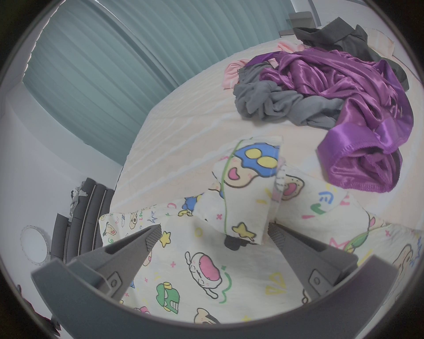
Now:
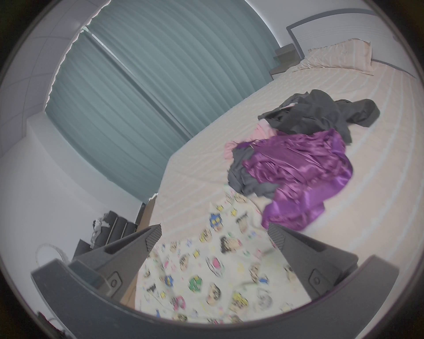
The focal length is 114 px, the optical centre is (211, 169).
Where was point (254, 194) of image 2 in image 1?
[287, 121]
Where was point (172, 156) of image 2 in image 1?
[154, 107]
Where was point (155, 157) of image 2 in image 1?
[135, 112]
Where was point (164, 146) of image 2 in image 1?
[146, 99]
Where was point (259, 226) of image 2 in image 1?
[323, 176]
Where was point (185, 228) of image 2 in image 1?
[154, 186]
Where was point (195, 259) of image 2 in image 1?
[166, 247]
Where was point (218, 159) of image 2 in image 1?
[214, 91]
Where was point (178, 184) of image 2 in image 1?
[154, 131]
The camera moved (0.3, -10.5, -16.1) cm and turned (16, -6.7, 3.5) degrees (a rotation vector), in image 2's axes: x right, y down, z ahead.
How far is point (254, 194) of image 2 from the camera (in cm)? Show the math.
In image 1: (287, 121)
Lens distortion: too large to triangulate
Depth by eye ≈ 29.8 cm
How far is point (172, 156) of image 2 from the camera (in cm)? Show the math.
In image 1: (154, 107)
Lens distortion: too large to triangulate
Depth by eye ≈ 119.4 cm
